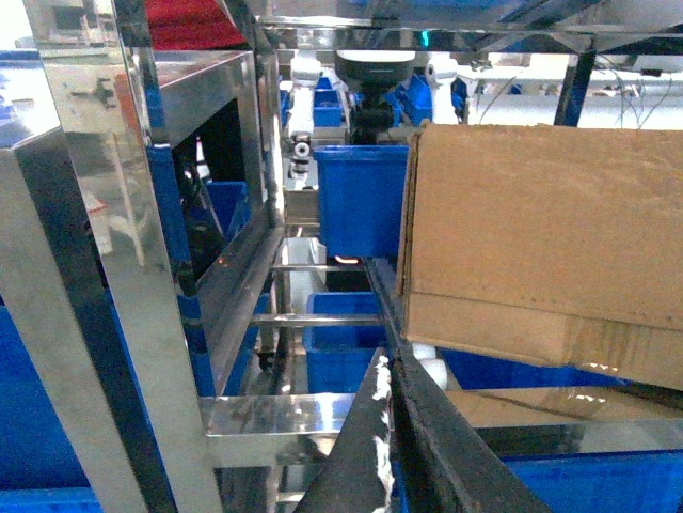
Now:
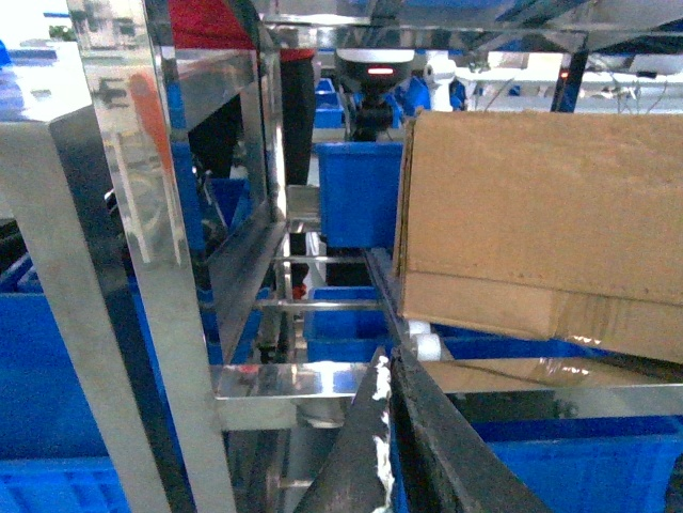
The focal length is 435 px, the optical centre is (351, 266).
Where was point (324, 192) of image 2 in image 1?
[324, 201]
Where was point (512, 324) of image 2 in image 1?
[523, 349]
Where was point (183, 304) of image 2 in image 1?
[169, 339]
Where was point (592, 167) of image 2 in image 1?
[612, 186]
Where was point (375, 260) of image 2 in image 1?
[376, 271]
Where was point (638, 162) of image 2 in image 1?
[662, 182]
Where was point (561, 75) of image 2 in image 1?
[568, 76]
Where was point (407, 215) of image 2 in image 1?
[411, 233]
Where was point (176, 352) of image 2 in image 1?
[163, 388]
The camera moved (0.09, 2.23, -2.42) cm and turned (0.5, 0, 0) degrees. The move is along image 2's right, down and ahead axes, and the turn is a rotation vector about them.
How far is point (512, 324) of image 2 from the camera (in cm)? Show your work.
Match in image 1: (523, 349)
Lens distortion: small
Corrected for the turn = (523, 349) rotated by (-0.5, 0, 0) degrees = (523, 353)
Parallax in y = 353 − 324 = 29 px
Pixels from centre = 353 − 266 = 87 px
Depth = (focal length × move down − pixels from centre × move ahead) ÷ parallax = (435 × 2.23 − 87 × (-2.42)) ÷ 29 = (970.05 − (-210.54)) ÷ 29 = 1180.59 ÷ 29 = 40.7 cm
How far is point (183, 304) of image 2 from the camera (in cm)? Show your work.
Match in image 1: (169, 339)
Lens distortion: small
Corrected for the turn = (169, 339) rotated by (-0.5, 0, 0) degrees = (169, 343)
Parallax in y = 343 − 304 = 39 px
Pixels from centre = 343 − 266 = 77 px
Depth = (focal length × move down − pixels from centre × move ahead) ÷ parallax = (435 × 2.23 − 77 × (-2.42)) ÷ 39 = (970.05 − (-186.34)) ÷ 39 = 1156.39 ÷ 39 = 29.7 cm
